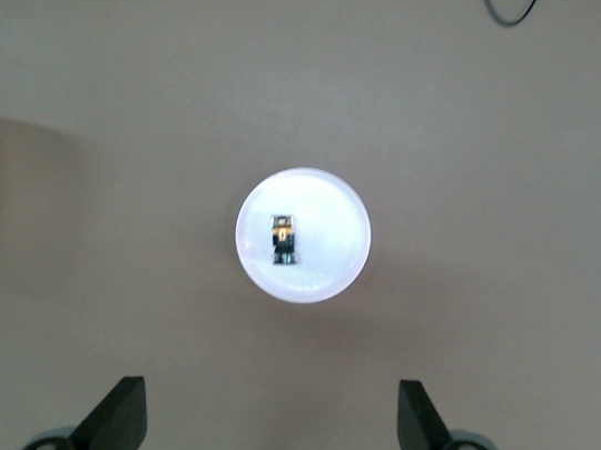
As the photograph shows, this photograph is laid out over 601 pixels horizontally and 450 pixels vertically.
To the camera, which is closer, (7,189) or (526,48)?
(526,48)

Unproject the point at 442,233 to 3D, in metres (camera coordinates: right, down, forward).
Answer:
(0.198, 0.013, 0.598)

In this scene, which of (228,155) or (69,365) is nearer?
(228,155)

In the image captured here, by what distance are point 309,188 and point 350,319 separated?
19.9 cm

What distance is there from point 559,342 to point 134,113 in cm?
68.7

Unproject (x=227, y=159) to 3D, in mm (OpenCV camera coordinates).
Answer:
(-102, -92, 608)

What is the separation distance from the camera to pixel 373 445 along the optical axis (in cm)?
64.2

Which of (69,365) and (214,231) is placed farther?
(69,365)

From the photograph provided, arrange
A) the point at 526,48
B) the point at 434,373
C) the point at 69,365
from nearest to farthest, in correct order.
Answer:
1. the point at 526,48
2. the point at 434,373
3. the point at 69,365

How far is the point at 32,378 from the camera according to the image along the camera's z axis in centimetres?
66.9

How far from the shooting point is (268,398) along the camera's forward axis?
0.645 meters

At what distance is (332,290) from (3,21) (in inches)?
23.41

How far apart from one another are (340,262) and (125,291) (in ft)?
1.059

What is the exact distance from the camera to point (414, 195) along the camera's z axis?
59.5cm

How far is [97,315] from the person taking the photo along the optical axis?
2.131 feet

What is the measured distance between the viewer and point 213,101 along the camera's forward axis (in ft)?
1.968

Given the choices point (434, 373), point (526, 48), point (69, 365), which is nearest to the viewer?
point (526, 48)

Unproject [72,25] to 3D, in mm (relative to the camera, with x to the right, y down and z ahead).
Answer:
(-316, -278, 601)

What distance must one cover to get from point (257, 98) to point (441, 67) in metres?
0.249

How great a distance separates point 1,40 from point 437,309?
2.381ft

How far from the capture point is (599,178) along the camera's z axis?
57.4cm

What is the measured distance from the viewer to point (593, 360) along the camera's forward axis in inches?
23.77

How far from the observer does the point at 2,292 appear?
65.5 cm
